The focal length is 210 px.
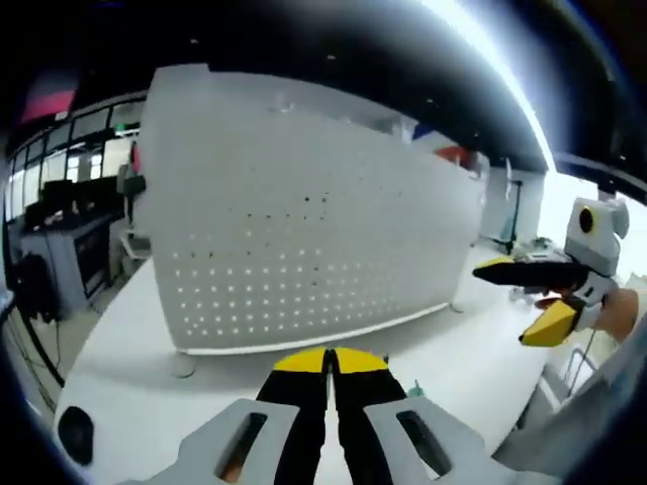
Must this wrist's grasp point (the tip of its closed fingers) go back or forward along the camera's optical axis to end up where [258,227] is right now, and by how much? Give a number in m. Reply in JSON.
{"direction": "forward", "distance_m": 0.149}

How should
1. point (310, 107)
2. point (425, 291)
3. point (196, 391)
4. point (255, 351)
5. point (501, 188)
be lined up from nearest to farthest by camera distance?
point (196, 391) < point (255, 351) < point (425, 291) < point (310, 107) < point (501, 188)

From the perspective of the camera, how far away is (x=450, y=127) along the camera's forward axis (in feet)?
9.94

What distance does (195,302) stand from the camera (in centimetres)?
26.3

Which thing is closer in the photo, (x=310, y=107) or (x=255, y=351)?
(x=255, y=351)

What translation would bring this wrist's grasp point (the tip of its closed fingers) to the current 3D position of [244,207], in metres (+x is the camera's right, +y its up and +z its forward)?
(-0.103, 0.101, 0.133)

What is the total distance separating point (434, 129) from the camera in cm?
324.6

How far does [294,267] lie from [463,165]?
477.7 centimetres

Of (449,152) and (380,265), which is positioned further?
(449,152)

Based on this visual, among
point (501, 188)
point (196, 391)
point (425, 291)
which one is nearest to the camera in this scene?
point (196, 391)

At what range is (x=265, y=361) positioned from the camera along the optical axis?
309 mm

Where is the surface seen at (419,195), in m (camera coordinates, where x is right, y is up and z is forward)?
(0.176, 0.098, 0.375)

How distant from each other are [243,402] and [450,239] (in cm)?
53.1

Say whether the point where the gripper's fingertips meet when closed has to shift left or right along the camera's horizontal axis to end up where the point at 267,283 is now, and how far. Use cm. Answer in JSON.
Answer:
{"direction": "left", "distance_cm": 8.4}

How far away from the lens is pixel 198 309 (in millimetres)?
267

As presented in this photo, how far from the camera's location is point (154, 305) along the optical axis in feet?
1.20

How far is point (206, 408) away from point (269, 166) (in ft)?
1.10

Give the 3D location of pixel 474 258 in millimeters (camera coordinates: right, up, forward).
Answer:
(987, -74, 1186)

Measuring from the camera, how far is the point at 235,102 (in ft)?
6.74

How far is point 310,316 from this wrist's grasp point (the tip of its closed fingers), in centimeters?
24.0

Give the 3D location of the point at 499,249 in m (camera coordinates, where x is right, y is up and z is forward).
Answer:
(1.773, -0.021, 1.671)

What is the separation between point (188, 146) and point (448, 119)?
4.02 metres

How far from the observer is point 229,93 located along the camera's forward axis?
198.3 centimetres

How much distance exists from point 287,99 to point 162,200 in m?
2.82

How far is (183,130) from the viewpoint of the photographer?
192 mm

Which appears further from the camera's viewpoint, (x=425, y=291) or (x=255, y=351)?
(x=425, y=291)

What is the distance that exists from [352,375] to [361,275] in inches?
11.90
